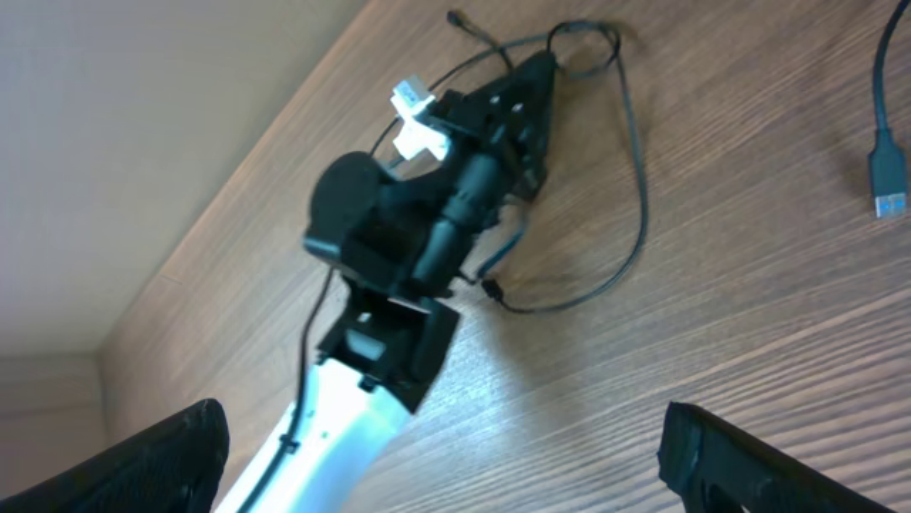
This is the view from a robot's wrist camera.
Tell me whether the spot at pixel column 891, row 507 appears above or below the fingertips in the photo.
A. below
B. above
A
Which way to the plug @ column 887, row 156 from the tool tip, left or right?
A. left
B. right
B
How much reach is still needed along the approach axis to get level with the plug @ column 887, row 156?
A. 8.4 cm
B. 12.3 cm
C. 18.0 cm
C
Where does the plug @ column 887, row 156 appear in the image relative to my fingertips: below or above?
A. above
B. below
A
